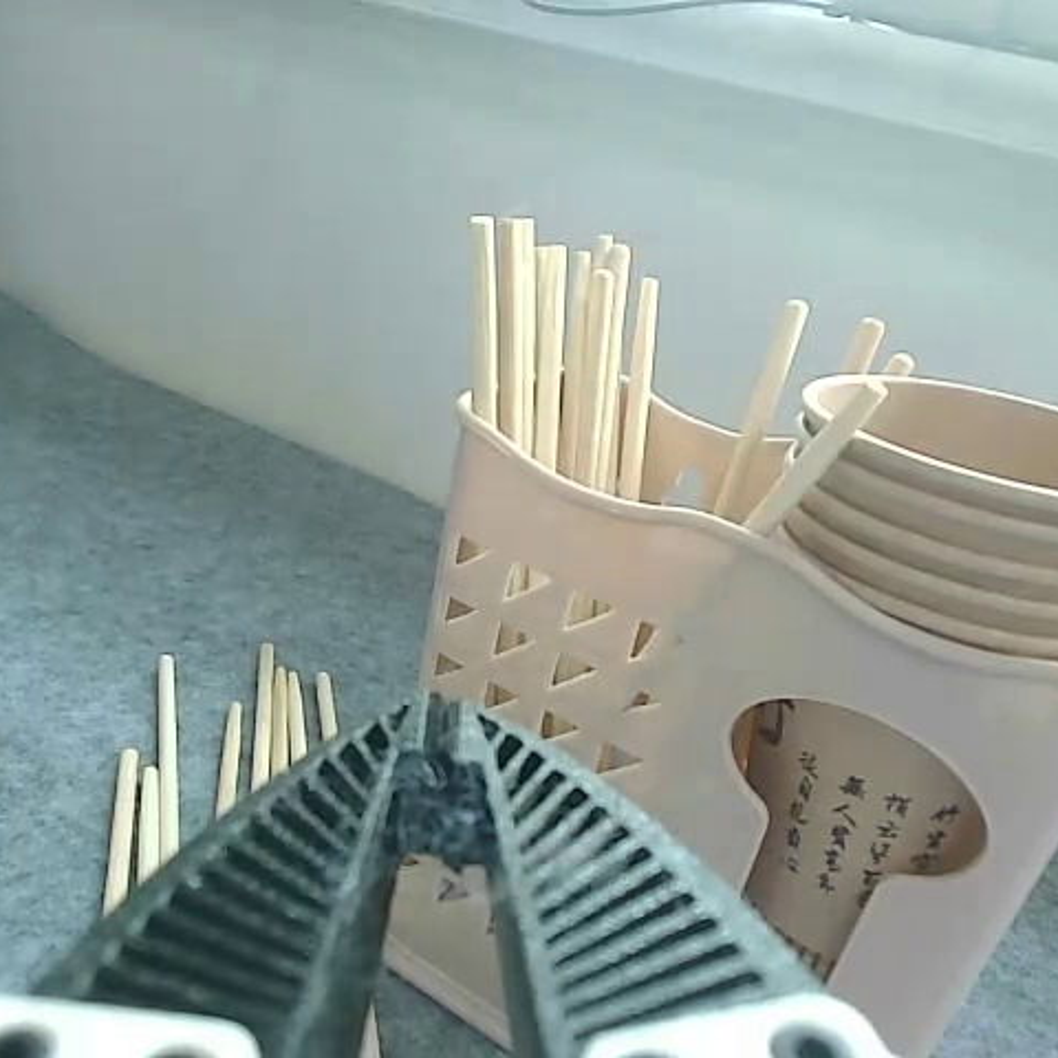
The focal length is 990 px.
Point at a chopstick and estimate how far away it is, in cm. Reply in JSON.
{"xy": [821, 452], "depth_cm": 17.4}
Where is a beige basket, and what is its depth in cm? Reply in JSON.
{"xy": [721, 622], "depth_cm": 19.2}
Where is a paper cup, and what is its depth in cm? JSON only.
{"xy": [869, 810], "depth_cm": 19.7}
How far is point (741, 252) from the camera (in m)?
0.448
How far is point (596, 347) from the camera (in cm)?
24.4
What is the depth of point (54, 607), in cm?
38.9
